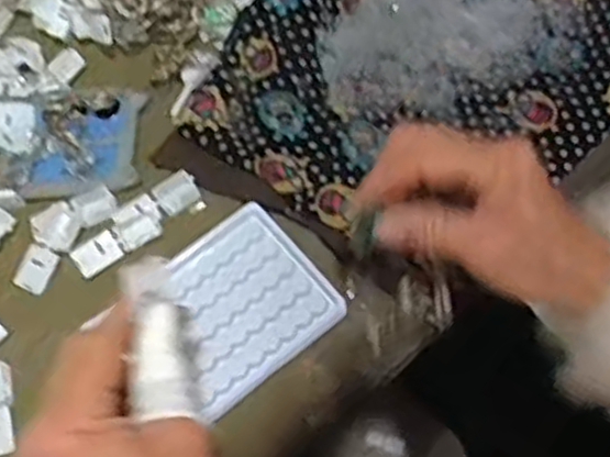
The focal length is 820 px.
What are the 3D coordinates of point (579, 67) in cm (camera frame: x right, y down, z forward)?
(18.3, -10.8, 53.0)

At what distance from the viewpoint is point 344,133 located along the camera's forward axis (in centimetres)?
53.9

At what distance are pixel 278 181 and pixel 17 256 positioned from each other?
17.1 cm

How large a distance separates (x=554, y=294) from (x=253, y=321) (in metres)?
0.179

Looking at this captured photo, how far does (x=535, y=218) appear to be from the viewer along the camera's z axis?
0.379 meters

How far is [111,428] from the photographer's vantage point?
323mm

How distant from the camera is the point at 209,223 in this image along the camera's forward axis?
0.529 meters

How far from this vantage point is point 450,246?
395 millimetres

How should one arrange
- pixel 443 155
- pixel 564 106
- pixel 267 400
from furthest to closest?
pixel 564 106 > pixel 267 400 > pixel 443 155

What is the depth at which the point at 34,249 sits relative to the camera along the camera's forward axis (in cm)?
53.0

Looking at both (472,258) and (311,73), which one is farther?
(311,73)

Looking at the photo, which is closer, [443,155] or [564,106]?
[443,155]

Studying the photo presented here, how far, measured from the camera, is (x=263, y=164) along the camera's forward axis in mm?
520

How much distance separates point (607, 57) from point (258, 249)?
10.40 inches

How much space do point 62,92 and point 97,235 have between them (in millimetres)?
116

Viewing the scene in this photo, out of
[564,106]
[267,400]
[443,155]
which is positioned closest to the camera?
[443,155]

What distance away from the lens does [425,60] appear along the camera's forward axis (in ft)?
1.803

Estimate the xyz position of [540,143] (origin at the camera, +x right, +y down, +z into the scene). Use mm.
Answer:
(151, -55, 513)

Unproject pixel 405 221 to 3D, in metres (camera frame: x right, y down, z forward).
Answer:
(0.049, -0.004, 0.399)

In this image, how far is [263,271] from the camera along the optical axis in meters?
0.495

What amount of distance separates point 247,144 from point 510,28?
0.652 ft

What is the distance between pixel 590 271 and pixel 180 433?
0.198 meters
